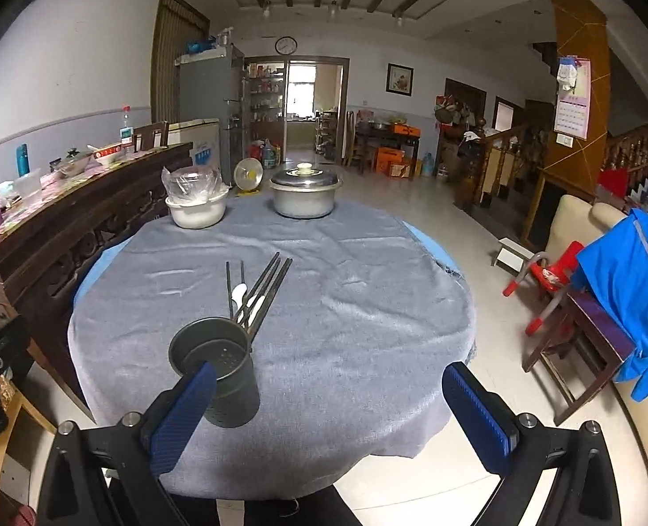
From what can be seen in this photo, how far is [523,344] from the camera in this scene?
110.8 centimetres

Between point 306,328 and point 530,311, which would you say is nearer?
point 306,328

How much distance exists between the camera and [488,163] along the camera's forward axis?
2.625m

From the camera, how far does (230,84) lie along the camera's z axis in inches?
96.66

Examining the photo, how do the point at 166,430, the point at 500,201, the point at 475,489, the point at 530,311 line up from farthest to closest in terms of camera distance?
1. the point at 500,201
2. the point at 530,311
3. the point at 475,489
4. the point at 166,430

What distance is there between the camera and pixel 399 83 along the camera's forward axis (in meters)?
3.887

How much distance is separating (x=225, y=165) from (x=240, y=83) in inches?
51.02

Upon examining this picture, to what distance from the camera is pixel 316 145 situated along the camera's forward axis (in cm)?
483.0

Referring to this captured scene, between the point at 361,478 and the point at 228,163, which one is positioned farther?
the point at 228,163

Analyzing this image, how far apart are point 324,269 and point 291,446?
0.344 meters

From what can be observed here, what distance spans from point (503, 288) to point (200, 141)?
258.9 cm

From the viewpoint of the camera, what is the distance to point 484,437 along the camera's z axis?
0.206 feet

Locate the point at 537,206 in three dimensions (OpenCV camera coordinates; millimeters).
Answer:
(1749, -507, 1703)

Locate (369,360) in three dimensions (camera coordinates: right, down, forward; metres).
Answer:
(0.061, 0.128, 0.342)

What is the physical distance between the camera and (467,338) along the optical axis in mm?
379

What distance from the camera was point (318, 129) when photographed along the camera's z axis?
464.3 centimetres

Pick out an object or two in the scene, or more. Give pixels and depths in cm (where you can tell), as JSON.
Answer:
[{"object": "lidded metal pot", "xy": [304, 193], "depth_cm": 69.0}, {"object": "dark metal utensil holder", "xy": [223, 376], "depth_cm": 19.7}, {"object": "blue garment", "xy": [632, 289]}, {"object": "plastic-wrapped dish", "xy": [196, 200], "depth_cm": 61.7}]

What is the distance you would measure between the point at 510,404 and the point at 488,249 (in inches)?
63.18
